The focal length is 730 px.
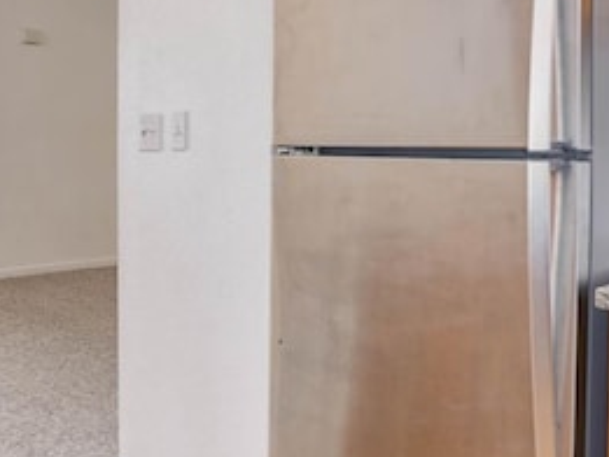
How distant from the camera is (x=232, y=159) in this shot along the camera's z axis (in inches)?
76.4

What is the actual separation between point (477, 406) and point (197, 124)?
1.09 metres

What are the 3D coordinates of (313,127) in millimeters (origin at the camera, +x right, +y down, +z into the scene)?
(19, -234, 1643)

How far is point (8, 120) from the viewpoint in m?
5.84

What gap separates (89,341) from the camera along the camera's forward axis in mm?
4078

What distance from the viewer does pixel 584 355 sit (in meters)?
1.29

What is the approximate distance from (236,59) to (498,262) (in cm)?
92

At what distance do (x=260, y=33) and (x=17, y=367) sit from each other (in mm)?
2508

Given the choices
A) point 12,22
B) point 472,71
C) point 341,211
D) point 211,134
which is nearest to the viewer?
point 472,71

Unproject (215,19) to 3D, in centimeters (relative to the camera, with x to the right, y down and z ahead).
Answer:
(-24, -57, 195)

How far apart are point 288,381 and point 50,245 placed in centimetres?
493

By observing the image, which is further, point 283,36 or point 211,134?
point 211,134

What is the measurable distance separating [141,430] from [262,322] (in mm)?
731

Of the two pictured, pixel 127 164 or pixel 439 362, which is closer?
pixel 439 362

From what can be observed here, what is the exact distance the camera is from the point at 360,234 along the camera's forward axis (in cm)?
156

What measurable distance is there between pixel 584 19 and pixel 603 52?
79mm

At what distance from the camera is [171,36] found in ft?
6.89

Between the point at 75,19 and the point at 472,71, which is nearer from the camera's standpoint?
the point at 472,71

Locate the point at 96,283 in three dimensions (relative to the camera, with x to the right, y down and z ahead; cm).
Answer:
(-164, 41, 573)

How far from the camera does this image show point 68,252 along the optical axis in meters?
6.35

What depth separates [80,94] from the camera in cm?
624

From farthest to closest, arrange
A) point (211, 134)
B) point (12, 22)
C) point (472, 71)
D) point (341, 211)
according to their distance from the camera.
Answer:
point (12, 22)
point (211, 134)
point (341, 211)
point (472, 71)

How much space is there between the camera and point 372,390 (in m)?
1.57
